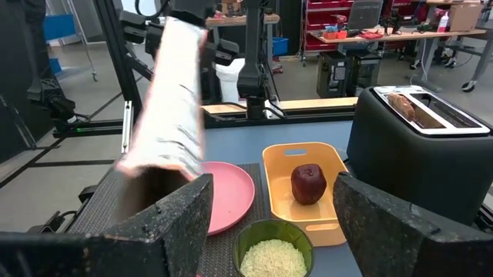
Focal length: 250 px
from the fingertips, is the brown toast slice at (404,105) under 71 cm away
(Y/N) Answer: Y
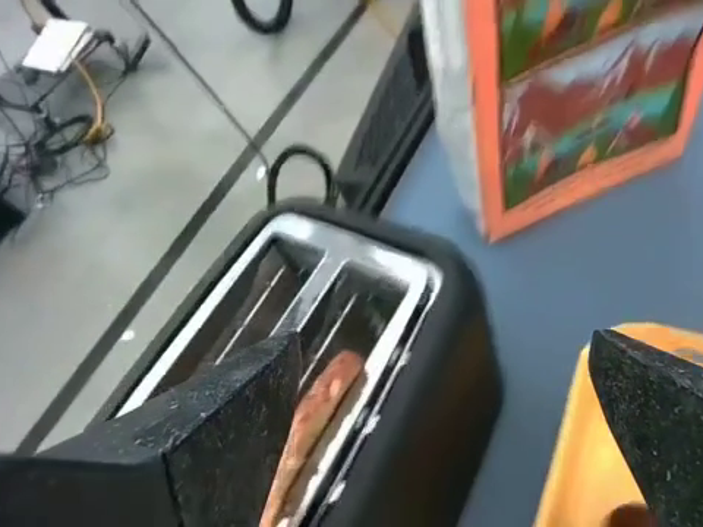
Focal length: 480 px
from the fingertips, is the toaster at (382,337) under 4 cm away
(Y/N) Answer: N
